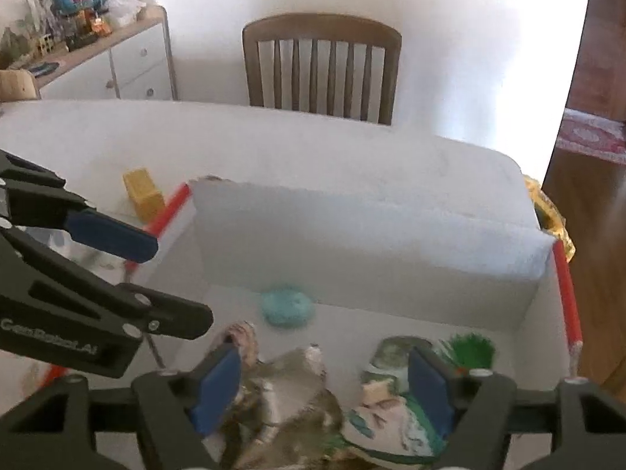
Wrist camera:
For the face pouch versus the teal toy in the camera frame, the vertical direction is down.
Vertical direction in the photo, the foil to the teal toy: up.
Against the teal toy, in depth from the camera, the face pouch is closer.
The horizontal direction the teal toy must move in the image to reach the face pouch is right.
